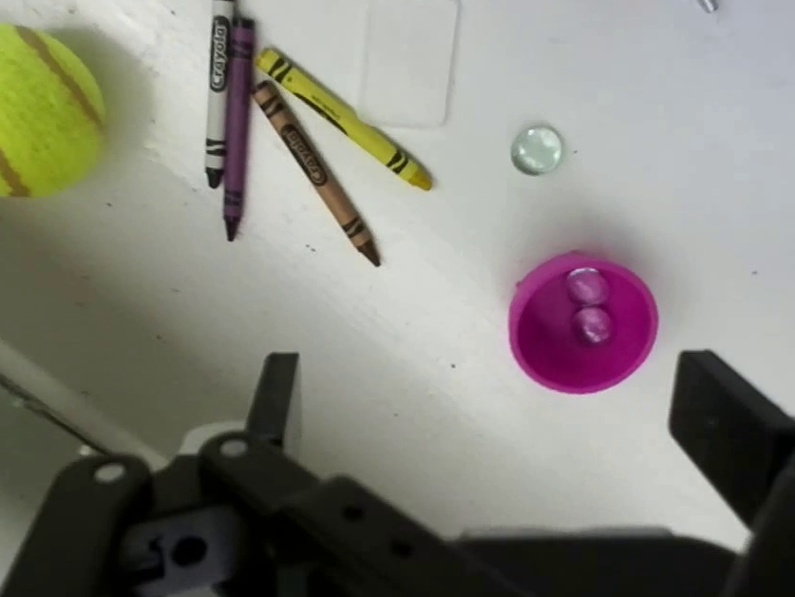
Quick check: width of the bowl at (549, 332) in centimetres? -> 6.1
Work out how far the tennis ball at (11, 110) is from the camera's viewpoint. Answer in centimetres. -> 24.3
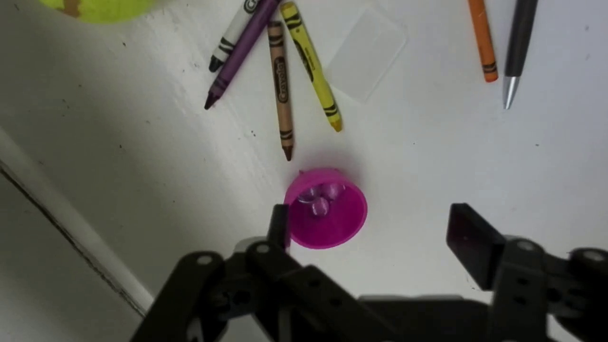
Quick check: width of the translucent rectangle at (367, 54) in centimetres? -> 3.6
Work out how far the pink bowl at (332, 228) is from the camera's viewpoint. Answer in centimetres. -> 25.8
